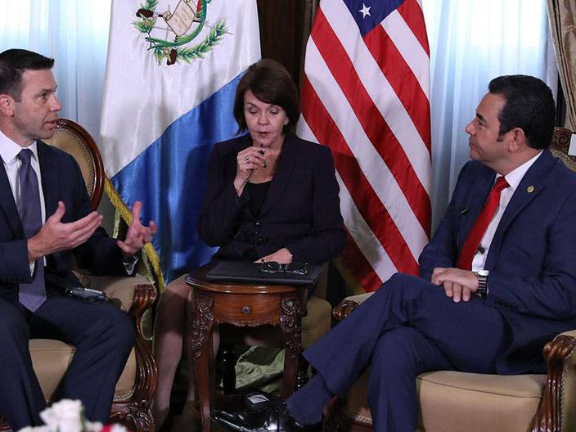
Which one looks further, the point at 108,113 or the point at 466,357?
the point at 108,113

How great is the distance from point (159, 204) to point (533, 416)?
199 centimetres

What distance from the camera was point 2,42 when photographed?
467cm

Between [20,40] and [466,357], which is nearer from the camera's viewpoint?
[466,357]

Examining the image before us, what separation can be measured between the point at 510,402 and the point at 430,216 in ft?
4.77

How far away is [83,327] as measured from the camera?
3.04 metres

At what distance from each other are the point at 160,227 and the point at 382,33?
125 cm

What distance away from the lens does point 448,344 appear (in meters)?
2.93

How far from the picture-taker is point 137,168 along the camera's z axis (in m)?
4.14

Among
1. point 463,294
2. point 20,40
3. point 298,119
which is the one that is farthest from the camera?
point 20,40

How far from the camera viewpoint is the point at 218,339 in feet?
11.6

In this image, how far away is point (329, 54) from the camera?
159 inches

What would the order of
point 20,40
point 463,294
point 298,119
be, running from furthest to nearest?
point 20,40 → point 298,119 → point 463,294

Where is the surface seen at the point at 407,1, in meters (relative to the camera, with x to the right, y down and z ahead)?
(0.49, -0.89, 4.01)

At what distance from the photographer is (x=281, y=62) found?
459cm

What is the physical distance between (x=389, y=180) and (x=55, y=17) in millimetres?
1847

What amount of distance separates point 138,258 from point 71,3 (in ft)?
6.00

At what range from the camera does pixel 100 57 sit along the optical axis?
464cm

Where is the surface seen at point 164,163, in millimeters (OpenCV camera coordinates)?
(-539, -230, 4177)

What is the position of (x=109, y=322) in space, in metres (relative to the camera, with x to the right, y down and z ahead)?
(-0.56, 0.34, 3.03)

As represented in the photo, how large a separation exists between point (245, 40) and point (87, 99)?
99 cm

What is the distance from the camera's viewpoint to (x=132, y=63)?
4101 mm

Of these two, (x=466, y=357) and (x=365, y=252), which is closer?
(x=466, y=357)
